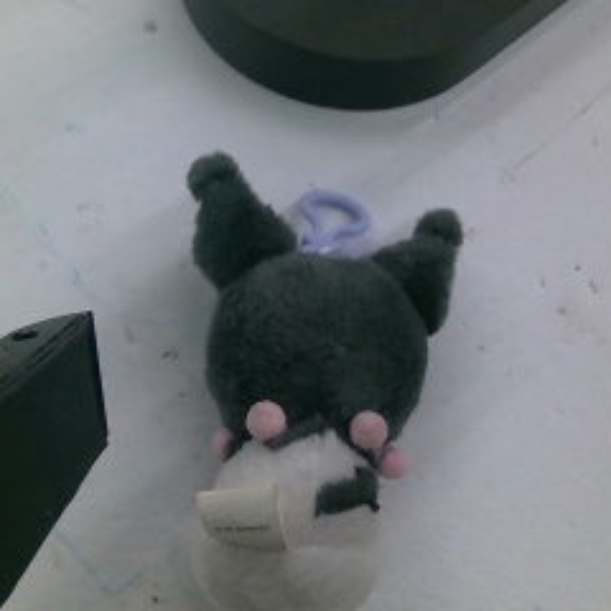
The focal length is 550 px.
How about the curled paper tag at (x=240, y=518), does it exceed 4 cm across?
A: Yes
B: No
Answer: B
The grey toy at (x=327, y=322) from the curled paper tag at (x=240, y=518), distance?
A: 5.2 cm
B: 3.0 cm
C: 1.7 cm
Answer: A
